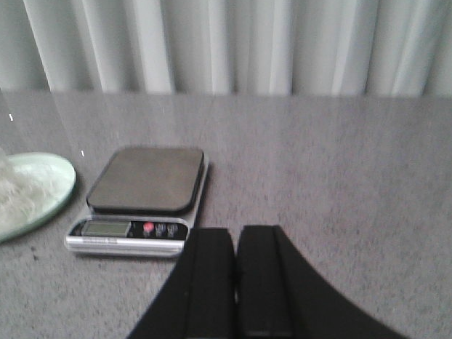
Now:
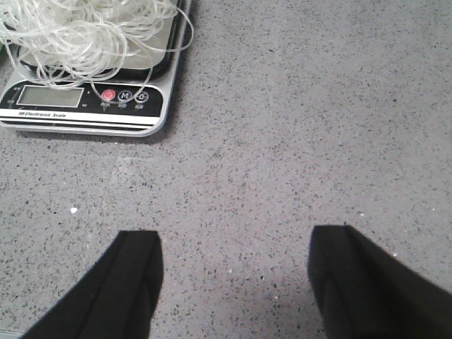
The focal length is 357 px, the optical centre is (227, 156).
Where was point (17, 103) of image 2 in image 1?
[82, 232]
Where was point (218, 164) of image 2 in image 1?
hidden
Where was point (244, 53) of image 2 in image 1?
[246, 199]
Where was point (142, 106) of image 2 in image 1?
[172, 234]
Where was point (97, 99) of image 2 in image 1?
[140, 229]
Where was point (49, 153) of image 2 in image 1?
[100, 270]
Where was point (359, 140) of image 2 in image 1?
[333, 260]
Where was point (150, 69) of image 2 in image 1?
[179, 208]
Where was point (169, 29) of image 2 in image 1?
[193, 182]
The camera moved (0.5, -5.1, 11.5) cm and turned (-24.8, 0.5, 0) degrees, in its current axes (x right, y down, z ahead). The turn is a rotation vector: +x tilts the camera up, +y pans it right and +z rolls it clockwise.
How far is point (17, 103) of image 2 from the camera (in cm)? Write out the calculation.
Match in image 1: (82, 232)
Lens distortion: small
Without the rotation = (82, 232) rotated by (24.8, -0.5, 0) degrees = (78, 75)
Parallax in x = 78 − 17 = 61 px
Pixels from centre = 78 − 227 = -149 px
Depth = (focal length × move right − pixels from centre × move ahead) ÷ parallax = (357 × 0.5 − (-149) × 11.5) ÷ 61 = (178.5 − (-1713.5)) ÷ 61 = 1892 ÷ 61 = 31.0 cm
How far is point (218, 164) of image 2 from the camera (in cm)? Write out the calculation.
Match in image 1: hidden, so can't triangulate
Depth by eye ≈ 29.9 cm
